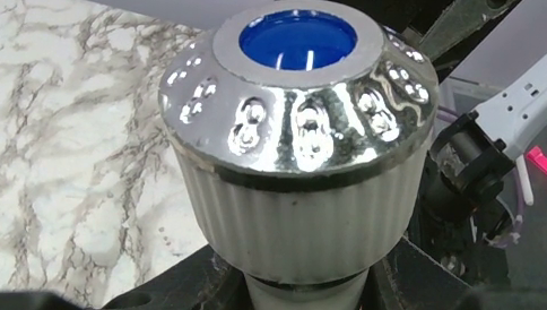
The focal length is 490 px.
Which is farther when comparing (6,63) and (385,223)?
(6,63)

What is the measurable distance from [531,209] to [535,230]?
36 mm

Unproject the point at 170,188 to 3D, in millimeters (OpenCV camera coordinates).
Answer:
(-117, 38, 589)

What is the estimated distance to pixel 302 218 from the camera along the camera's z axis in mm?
63

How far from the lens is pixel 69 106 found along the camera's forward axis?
0.649m

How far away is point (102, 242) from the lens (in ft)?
1.747

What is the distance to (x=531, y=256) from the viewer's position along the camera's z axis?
0.598 metres

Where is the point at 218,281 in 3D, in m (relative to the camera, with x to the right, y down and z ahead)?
(-0.009, 0.022, 0.087)

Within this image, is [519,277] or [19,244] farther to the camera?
[519,277]

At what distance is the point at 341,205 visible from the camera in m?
0.061

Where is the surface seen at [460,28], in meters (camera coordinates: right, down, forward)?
(0.071, -0.048, 0.176)

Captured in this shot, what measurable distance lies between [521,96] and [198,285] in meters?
0.501

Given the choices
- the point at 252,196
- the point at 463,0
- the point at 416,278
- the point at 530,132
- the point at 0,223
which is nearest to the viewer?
the point at 252,196

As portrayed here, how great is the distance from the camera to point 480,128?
1.689 feet

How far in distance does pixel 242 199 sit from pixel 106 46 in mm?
730

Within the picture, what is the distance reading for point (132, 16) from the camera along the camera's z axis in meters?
0.796

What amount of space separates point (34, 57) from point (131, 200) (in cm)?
27.5

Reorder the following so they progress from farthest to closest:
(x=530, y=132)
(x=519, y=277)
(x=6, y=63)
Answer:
(x=6, y=63) > (x=519, y=277) > (x=530, y=132)

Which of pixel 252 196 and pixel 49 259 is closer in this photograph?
pixel 252 196

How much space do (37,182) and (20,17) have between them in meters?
0.310

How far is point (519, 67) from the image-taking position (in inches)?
31.62

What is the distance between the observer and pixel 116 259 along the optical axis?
0.522 meters
